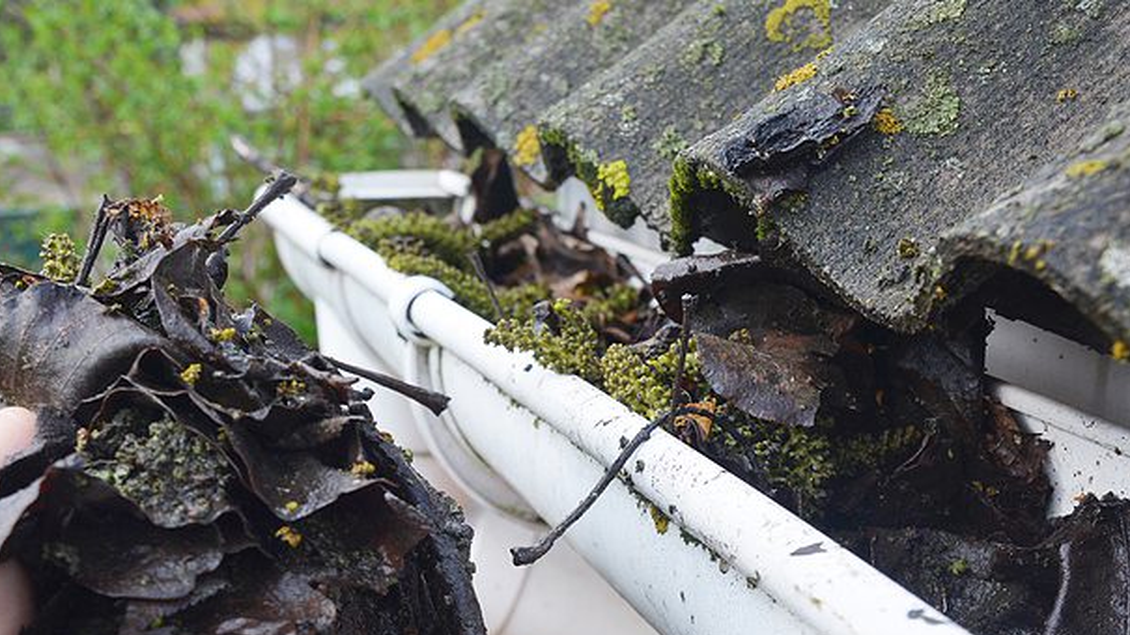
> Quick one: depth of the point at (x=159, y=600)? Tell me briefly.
Approximately 49.9 cm.
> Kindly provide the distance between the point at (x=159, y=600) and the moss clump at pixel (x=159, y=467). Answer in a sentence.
My estimate is 4.6 cm.
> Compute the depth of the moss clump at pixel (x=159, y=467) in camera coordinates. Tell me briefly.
About 51.6 cm.
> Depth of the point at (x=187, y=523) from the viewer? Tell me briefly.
Roughly 50.5 cm from the viewpoint.
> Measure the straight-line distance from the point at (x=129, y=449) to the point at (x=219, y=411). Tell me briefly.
3.2 cm
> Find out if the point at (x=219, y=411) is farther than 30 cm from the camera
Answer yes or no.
yes
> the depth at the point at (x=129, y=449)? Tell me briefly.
Approximately 51.9 cm.
